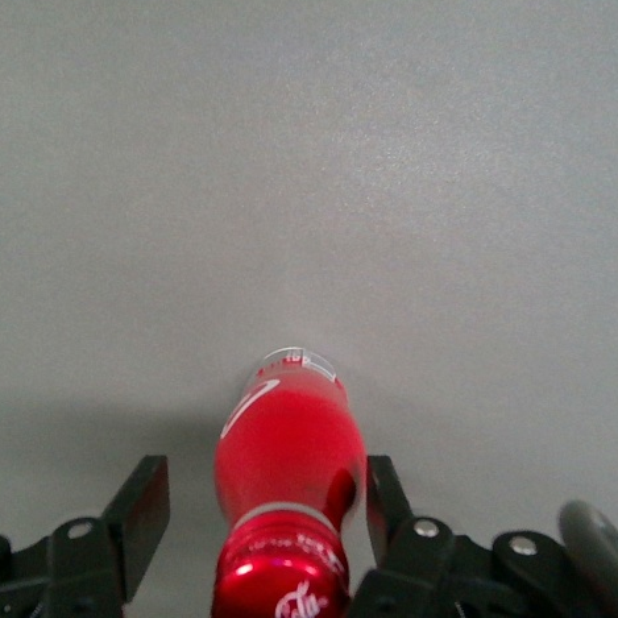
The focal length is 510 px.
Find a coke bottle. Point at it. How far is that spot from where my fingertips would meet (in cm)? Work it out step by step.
Where the fingertips would meet: at (260, 477), depth ≈ 15.5 cm
Coke bottle: at (290, 452), depth ≈ 13.2 cm
Ahead = object depth - fingertip depth = 13.2 - 15.5 = -2.3 cm
Right of the fingertips ≈ 0.9 cm
Down from the fingertips ≈ -1.4 cm
Straight-line distance = √(ahead² + right² + down²) = √((-2.3)² + 0.9² + (-1.4)²) = 2.8 cm
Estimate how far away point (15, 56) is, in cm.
26.5
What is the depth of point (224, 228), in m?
0.270
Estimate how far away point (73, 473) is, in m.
0.274
